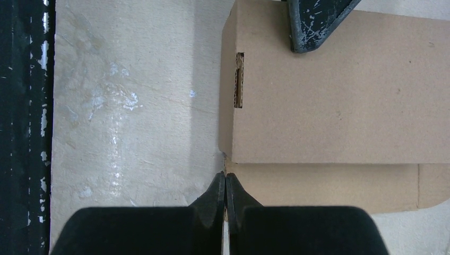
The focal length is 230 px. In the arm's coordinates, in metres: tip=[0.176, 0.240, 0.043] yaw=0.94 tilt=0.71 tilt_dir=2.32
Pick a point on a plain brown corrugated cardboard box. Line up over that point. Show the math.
Plain brown corrugated cardboard box: pixel (343, 103)
Spot straight below the gripper: (219, 158)
Gap right in the image ~ 0.068 m
Gap up in the image ~ 0.043 m
Image right, in the arm's axes = (cos(yaw), sin(yaw)) = (cos(0.94), sin(0.94)) = (0.590, 0.808)
Image up, in the arm's axes = (-sin(yaw), cos(yaw)) = (-0.808, 0.590)
Move = gap right * image right + gap up * image up = 0.068 * (0.590, 0.808) + 0.043 * (-0.808, 0.590) = (0.005, 0.080) m
Target = tip + move = (0.176, 0.240) + (0.005, 0.080) = (0.181, 0.320) m
Distance to move = sqrt(0.005**2 + 0.080**2) = 0.080 m
Lined up before moving (within 0.02 m)? 0.080 >= 0.02, so no
